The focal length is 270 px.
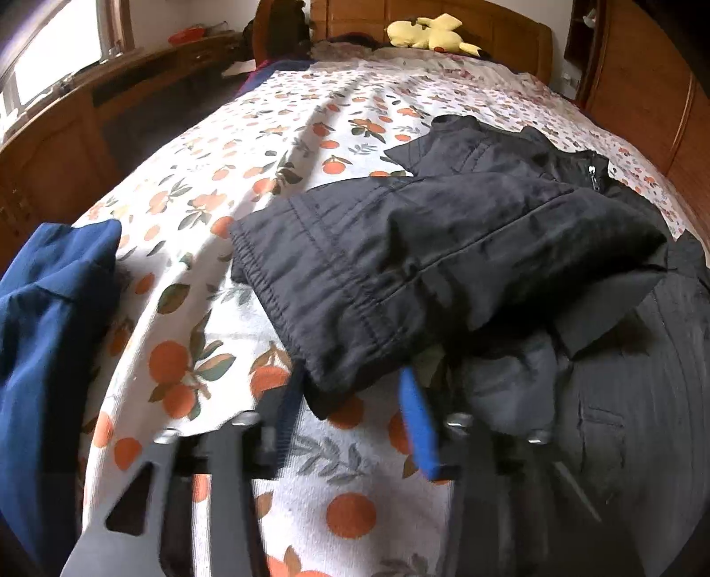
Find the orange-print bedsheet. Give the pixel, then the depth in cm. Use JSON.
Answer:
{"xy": [222, 355], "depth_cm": 13.7}

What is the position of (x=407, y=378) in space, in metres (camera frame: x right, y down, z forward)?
(0.021, 0.032, 0.105)

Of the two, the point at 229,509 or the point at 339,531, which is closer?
the point at 229,509

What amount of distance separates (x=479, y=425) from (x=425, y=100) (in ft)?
1.827

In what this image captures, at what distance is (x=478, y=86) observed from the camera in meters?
0.639

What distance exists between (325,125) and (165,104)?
101.8 centimetres

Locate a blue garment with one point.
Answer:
(49,329)

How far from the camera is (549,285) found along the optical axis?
11.9 cm

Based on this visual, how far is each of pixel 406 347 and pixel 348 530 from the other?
87 millimetres

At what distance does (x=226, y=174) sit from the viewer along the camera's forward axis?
0.810 ft

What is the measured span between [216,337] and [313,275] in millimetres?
74

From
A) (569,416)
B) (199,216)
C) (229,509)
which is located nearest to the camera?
(229,509)

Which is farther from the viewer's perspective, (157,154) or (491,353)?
(157,154)

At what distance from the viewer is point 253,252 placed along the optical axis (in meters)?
0.130

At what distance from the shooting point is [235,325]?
14.7 centimetres

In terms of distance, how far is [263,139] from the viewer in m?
0.296

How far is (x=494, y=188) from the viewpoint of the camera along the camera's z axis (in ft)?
0.400

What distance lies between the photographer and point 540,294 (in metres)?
0.123

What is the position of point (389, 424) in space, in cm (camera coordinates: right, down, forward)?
(1.8, 6.2, 12.3)
